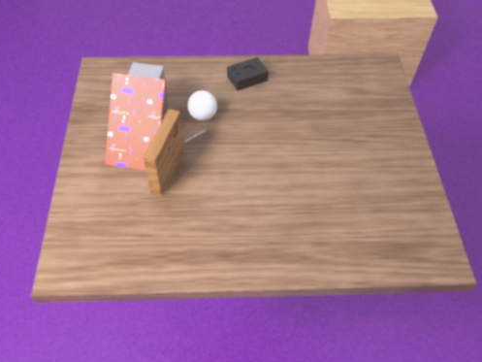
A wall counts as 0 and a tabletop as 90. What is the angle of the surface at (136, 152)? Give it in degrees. 45
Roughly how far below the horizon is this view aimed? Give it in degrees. 54
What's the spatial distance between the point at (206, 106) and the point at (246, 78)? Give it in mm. 130
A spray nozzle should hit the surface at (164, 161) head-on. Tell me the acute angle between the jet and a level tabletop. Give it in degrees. 0
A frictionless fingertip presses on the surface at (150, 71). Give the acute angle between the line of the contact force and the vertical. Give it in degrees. 0
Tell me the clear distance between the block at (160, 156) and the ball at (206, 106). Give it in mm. 66
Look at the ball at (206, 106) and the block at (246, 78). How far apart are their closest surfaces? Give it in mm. 71
